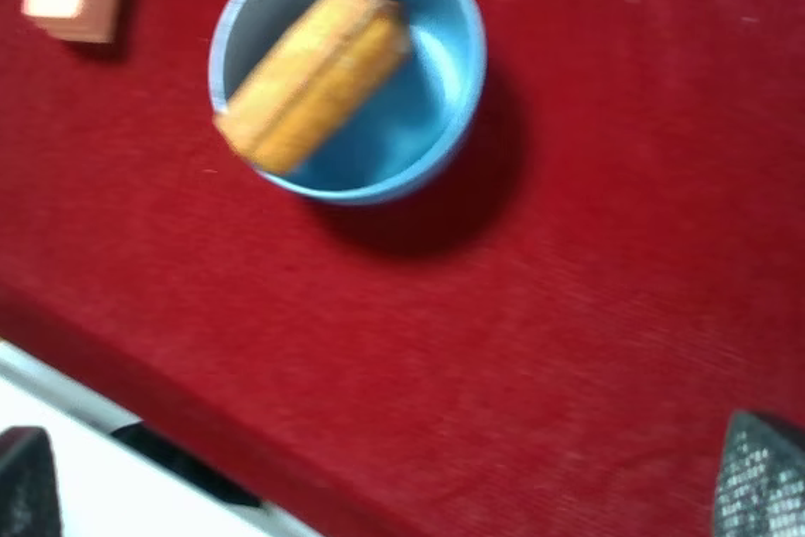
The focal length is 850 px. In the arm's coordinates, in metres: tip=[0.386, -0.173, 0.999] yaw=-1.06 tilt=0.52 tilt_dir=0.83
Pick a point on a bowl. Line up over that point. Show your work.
Bowl: pixel (401, 137)
Where the gripper would land: (470, 392)
Error right in the image ≈ -0.029 m
Error up in the image ≈ 0.120 m
Image right, in the arm's axes = (cos(yaw), sin(yaw)) = (cos(-1.06), sin(-1.06)) = (0.489, -0.872)
Image up, in the arm's axes = (-sin(yaw), cos(yaw)) = (0.872, 0.489)
Move = error right · image right + error up · image up = -0.029 · (0.489, -0.872) + 0.120 · (0.872, 0.489) = (0.090, 0.084) m
Goal = tip + move = (0.386, -0.173) + (0.090, 0.084) = (0.476, -0.089) m
Distance to move = √(0.090² + 0.084²) = 0.123 m
Lined up before the move (within 0.02 m)? 0.123 ≥ 0.02, so no
